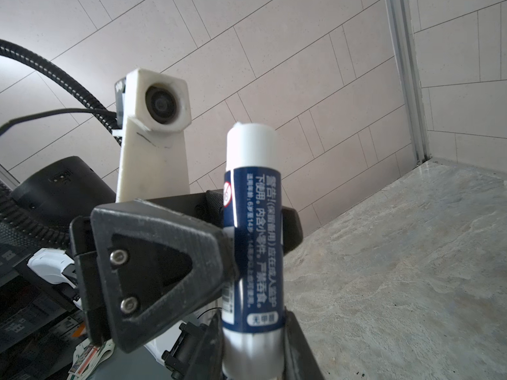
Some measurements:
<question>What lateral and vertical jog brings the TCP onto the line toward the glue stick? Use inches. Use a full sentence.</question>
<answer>In the wrist camera view, aligning the jaws with the glue stick takes a move of 0.0 inches to the left and 0.8 inches up.</answer>
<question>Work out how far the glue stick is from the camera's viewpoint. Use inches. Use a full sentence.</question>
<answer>Measured from the camera, the glue stick is 3.0 inches away.</answer>
